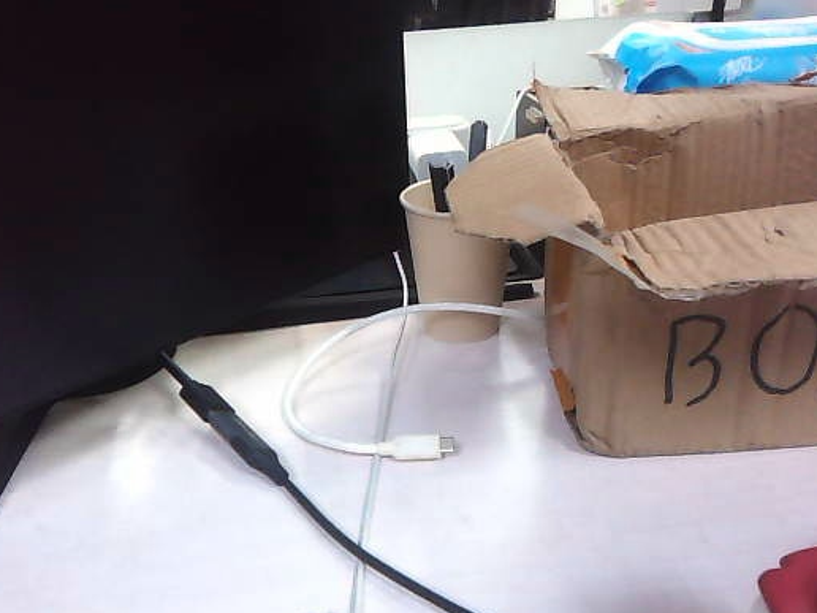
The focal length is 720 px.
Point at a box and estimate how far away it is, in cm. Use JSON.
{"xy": [716, 219], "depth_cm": 28.1}
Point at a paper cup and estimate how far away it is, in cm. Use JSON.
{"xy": [458, 266], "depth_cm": 44.8}
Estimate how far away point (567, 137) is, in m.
0.376
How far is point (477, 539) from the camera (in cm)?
32.5
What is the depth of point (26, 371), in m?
0.344
